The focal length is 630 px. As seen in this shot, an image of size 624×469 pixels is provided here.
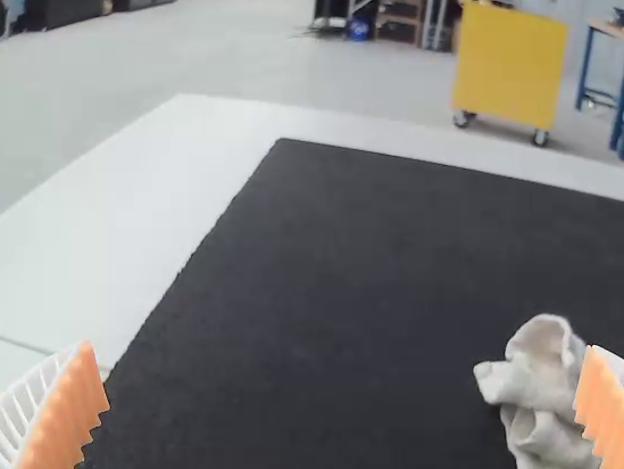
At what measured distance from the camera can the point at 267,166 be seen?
0.78m

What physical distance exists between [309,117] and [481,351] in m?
0.65

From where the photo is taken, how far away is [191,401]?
0.39m

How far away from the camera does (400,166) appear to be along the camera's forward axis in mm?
830

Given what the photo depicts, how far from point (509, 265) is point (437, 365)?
19.8 centimetres

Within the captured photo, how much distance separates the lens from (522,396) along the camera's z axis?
0.37 meters

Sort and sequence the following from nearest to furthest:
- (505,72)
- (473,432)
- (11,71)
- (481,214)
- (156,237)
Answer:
(473,432), (156,237), (481,214), (505,72), (11,71)

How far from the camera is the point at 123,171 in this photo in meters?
0.77

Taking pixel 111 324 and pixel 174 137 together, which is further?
pixel 174 137

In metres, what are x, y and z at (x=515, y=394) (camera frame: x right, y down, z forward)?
(0.129, 0.102, 0.374)

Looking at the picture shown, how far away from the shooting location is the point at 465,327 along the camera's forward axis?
0.49 metres

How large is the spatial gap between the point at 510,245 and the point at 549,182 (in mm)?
260

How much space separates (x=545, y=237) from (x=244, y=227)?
33.6cm

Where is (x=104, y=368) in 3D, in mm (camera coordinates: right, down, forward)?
(-149, 93, 415)

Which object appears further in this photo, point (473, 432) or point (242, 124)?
point (242, 124)

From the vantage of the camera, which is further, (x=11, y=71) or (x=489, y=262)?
(x=11, y=71)

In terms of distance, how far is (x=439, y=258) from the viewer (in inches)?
23.58

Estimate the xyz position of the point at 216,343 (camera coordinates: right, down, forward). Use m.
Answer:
(-0.070, 0.079, 0.450)

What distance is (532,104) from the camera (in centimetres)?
380.3

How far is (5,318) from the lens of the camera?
454 millimetres

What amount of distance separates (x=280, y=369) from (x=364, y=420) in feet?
0.24

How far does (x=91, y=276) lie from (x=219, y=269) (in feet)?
0.39

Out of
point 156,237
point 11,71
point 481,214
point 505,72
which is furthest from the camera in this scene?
point 11,71
